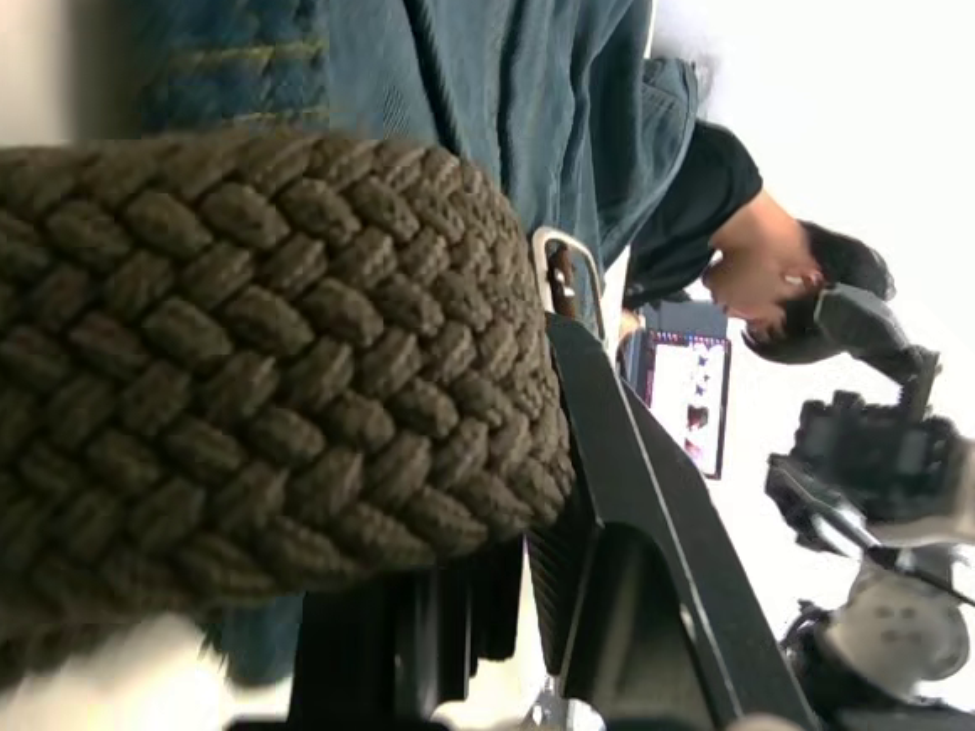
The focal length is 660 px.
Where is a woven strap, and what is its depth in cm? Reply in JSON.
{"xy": [229, 368], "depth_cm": 5.3}
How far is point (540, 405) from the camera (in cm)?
6.2
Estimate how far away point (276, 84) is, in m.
0.082
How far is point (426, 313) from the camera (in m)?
0.058
